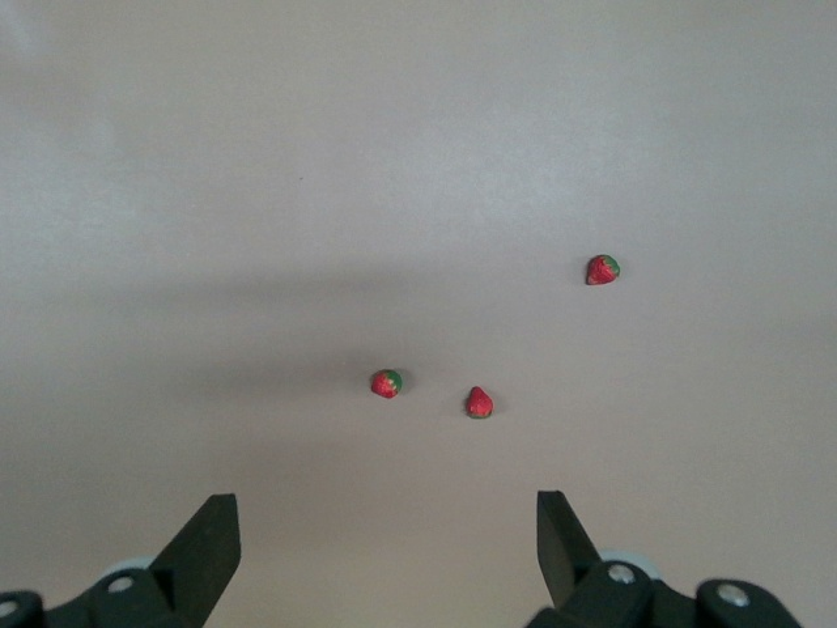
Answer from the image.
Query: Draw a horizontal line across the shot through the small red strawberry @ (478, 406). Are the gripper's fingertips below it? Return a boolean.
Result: True.
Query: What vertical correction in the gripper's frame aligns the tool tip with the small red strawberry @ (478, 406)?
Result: The gripper should go 92 millimetres down.
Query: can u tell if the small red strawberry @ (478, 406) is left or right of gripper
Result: The small red strawberry @ (478, 406)? right.
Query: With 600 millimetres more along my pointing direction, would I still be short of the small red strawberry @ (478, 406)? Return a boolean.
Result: False
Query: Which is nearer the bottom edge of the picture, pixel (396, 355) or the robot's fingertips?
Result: The robot's fingertips are nearer the bottom of the picture than pixel (396, 355).
